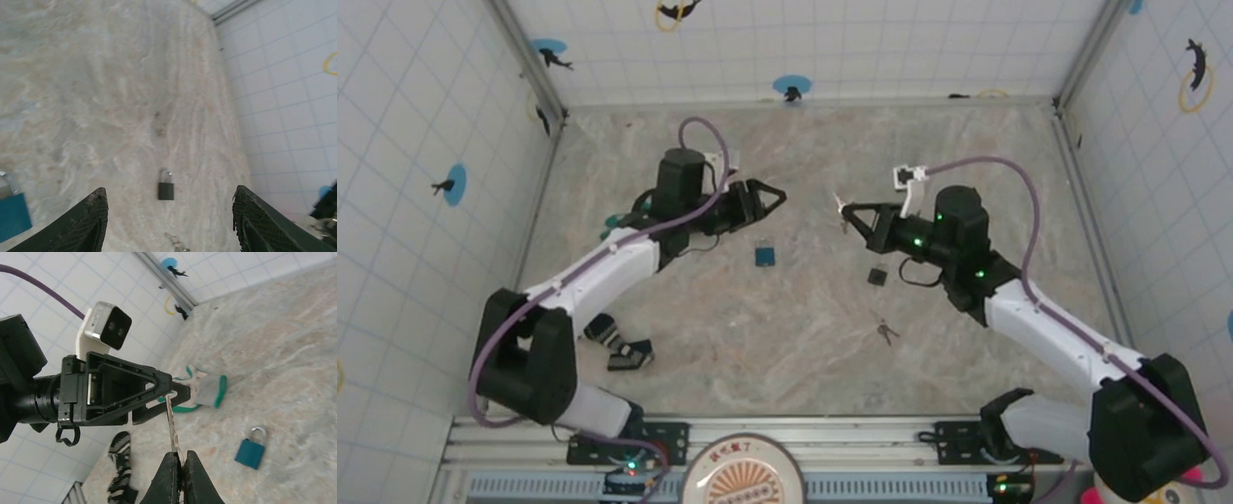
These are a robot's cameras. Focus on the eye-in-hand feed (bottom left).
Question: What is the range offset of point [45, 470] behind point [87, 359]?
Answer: Approximately 478 mm.

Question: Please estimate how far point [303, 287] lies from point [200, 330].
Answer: Approximately 294 mm.

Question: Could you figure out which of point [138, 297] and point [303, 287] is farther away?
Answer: Point [138, 297].

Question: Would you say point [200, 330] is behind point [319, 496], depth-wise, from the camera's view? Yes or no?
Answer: Yes.

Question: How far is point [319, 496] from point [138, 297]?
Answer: Approximately 730 mm.

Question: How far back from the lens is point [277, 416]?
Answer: Approximately 336 mm.

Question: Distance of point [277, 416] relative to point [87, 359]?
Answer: Approximately 280 mm.

